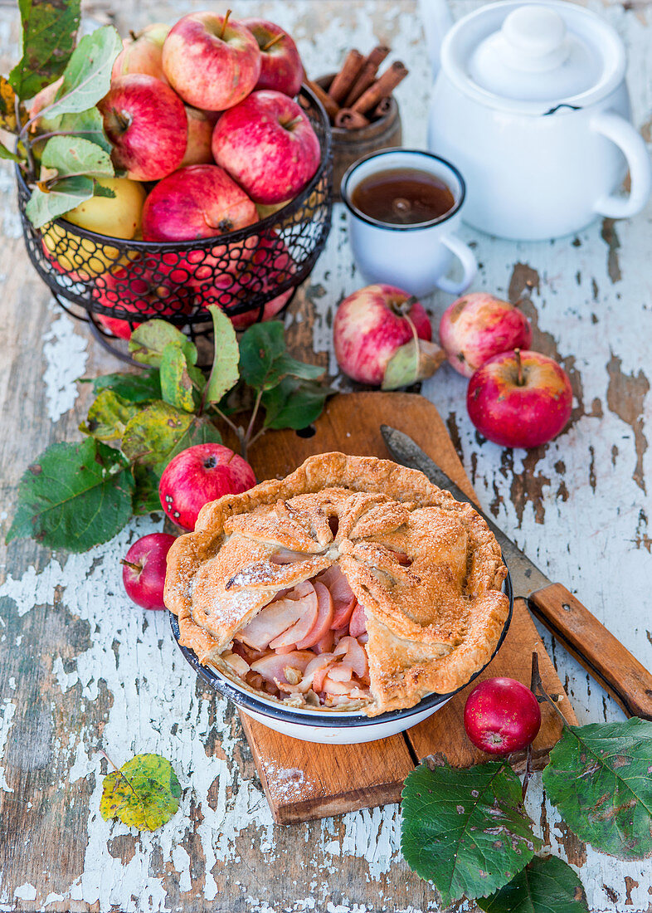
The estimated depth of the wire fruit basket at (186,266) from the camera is 92 centimetres.
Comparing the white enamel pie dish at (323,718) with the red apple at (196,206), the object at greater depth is the red apple.
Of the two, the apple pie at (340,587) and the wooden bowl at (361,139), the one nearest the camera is the apple pie.
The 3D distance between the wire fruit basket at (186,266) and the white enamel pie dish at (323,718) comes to 36 centimetres.
